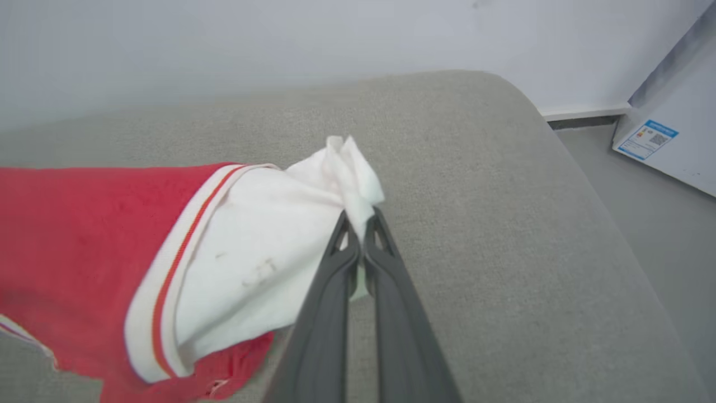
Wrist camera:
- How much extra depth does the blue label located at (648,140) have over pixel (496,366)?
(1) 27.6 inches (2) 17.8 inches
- (2)
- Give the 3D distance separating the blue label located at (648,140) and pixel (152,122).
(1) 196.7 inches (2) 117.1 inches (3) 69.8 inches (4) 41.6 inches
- (4)
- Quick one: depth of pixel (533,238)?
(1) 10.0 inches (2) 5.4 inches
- (1)
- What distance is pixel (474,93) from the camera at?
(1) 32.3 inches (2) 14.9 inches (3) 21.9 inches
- (2)
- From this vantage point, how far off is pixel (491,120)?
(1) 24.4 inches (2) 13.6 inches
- (2)
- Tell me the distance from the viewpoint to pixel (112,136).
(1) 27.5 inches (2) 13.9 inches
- (2)
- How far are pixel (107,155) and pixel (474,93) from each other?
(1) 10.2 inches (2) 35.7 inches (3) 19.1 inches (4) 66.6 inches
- (3)
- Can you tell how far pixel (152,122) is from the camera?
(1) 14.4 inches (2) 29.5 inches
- (1)
